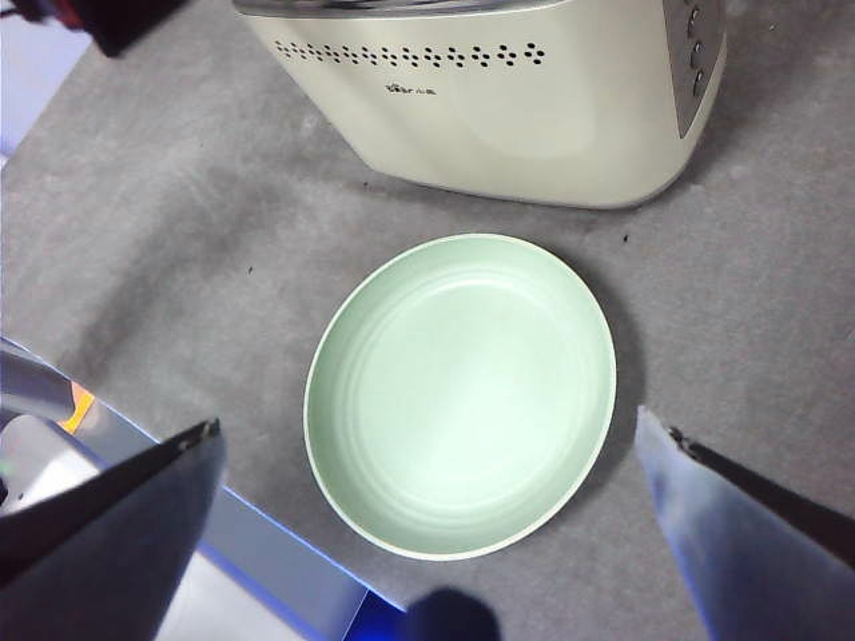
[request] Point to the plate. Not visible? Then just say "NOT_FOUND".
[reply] column 461, row 393
